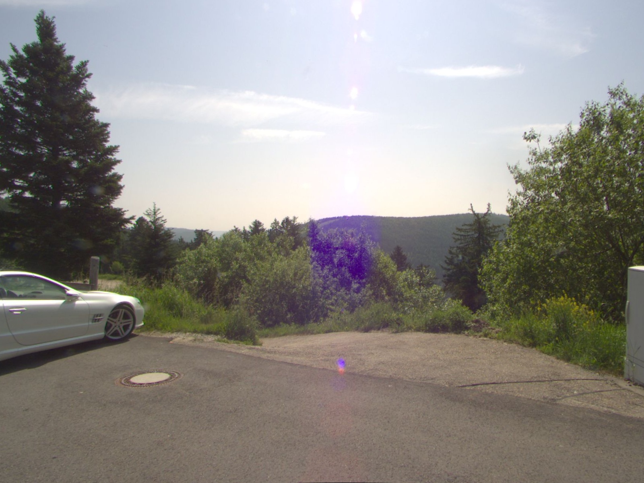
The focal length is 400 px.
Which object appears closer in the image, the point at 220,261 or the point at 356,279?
the point at 356,279

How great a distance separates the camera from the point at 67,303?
624cm

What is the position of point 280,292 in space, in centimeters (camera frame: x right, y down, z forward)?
(-162, 195, 1578)

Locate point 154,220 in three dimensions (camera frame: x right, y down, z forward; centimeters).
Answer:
(-1240, -145, 3010)

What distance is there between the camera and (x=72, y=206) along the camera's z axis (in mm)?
20974

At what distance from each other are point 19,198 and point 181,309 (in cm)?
1181

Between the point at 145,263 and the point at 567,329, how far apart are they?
28786mm

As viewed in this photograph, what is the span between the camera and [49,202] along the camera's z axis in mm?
16730

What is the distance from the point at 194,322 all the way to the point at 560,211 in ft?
28.6

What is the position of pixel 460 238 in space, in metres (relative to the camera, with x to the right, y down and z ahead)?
(20.93, -0.42, 58.68)

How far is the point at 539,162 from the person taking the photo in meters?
9.42

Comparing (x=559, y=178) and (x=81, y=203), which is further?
(x=81, y=203)

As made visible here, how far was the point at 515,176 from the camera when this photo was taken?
12694 millimetres

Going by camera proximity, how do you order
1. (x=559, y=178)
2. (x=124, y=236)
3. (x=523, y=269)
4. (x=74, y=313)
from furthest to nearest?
(x=124, y=236) > (x=523, y=269) > (x=559, y=178) > (x=74, y=313)

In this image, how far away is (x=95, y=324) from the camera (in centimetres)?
674

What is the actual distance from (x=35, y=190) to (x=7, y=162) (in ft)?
5.91

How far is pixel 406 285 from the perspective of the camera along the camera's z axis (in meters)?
19.6

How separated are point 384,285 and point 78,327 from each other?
1376cm

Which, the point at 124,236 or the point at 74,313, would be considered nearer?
the point at 74,313

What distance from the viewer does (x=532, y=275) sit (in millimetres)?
10786

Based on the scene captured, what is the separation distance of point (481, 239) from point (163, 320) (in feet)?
191

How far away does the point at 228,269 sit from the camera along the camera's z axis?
78.6 ft

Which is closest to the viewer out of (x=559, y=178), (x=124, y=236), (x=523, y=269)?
(x=559, y=178)
